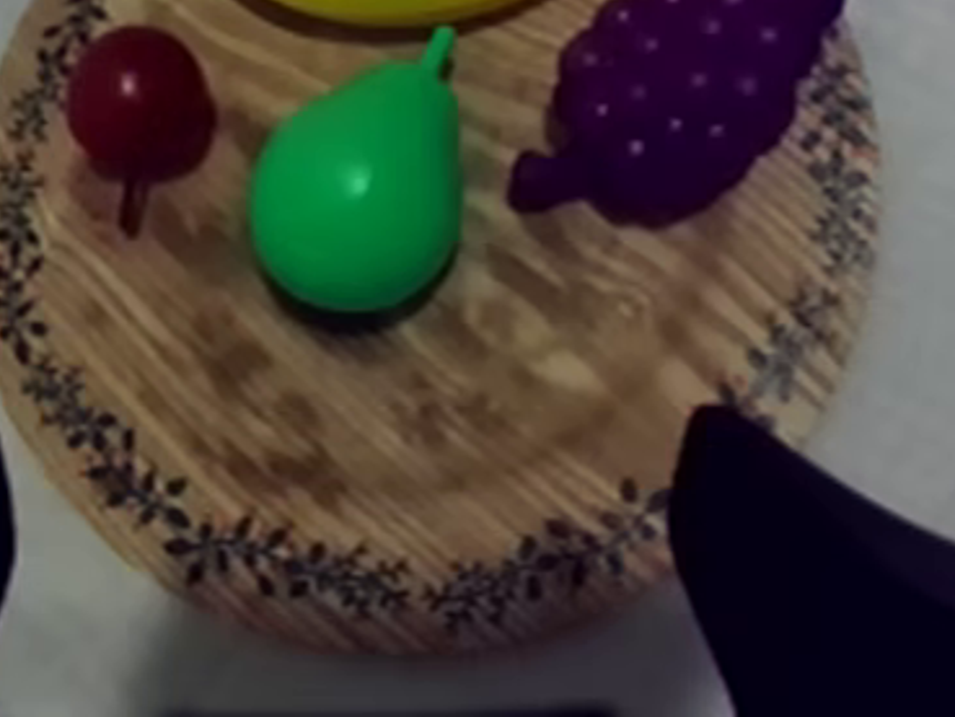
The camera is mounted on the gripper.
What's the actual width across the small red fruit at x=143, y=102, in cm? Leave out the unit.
4.8
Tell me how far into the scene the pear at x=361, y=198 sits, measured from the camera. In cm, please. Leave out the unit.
28.6
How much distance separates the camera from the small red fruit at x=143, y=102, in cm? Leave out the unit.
32.9
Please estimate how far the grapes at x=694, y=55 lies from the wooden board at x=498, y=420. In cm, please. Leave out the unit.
13.1
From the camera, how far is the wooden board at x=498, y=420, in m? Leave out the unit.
0.318
